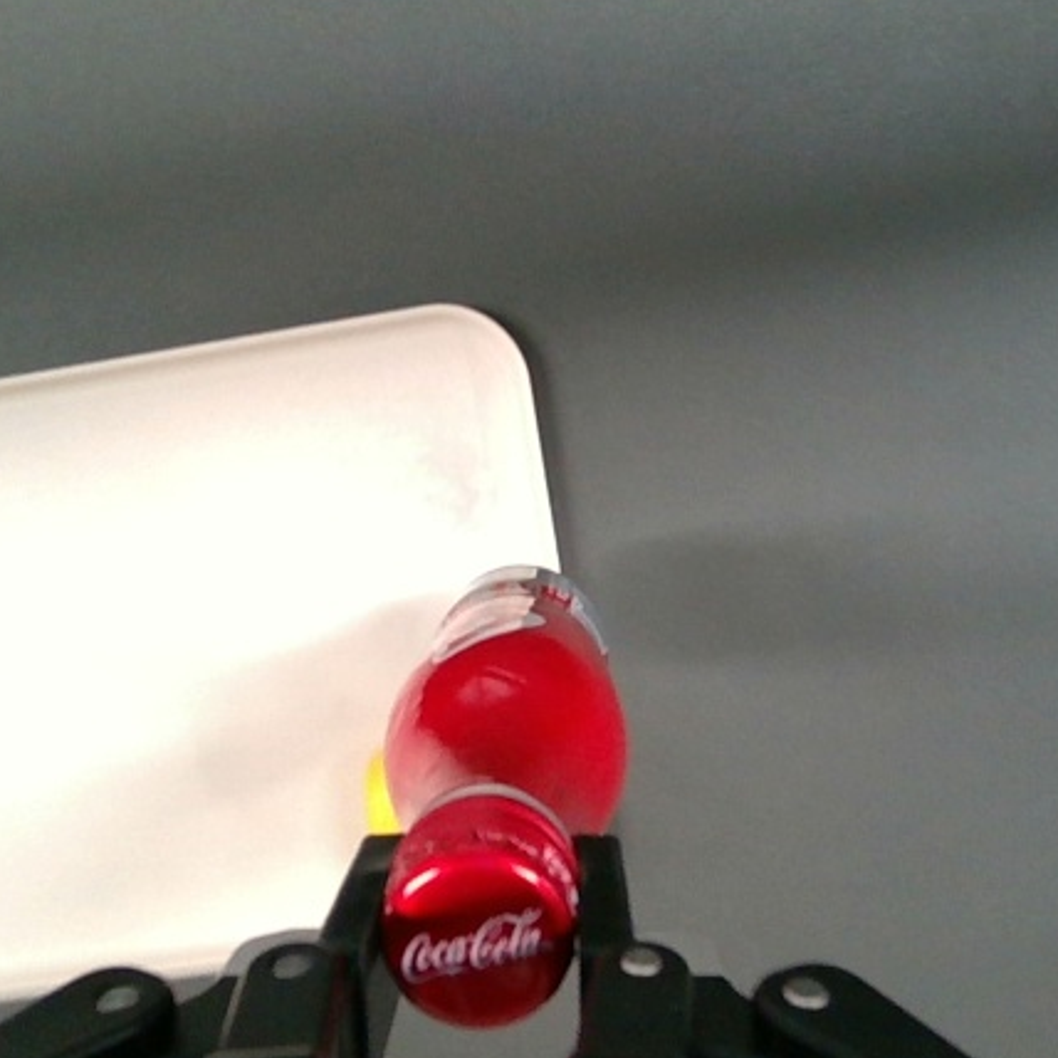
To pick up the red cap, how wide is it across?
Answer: 1.0 inches
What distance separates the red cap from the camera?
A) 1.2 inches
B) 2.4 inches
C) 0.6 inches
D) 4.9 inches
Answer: D
